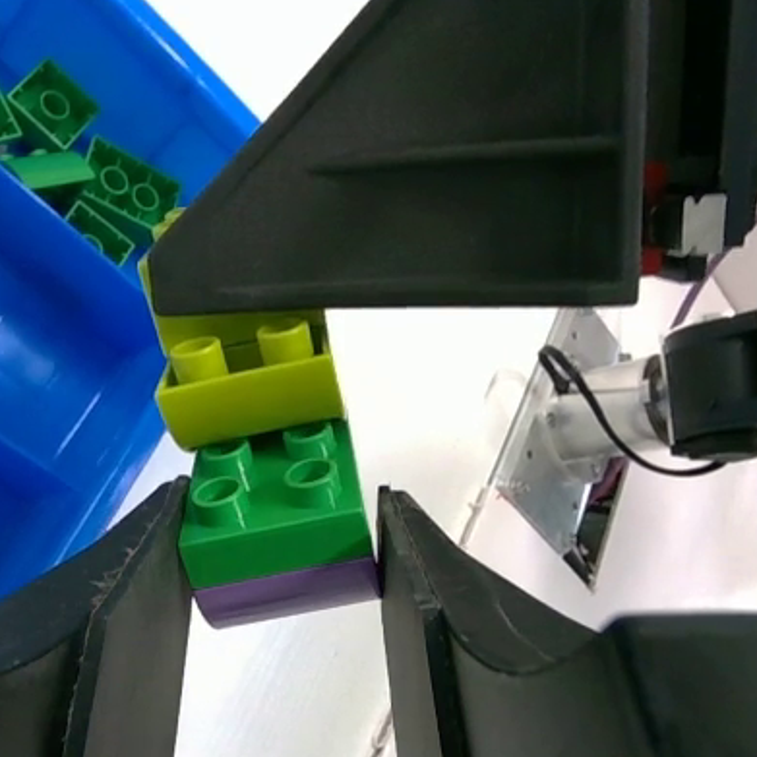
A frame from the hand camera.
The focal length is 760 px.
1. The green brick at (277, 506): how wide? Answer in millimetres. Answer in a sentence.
A grasp on the green brick at (277, 506) requires a jaw opening of about 31 mm.
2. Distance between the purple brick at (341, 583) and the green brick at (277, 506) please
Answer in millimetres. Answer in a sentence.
The direct distance between the purple brick at (341, 583) and the green brick at (277, 506) works out to 18 mm.
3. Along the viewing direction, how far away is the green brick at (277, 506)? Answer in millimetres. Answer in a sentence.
The camera is separated from the green brick at (277, 506) by 129 mm.
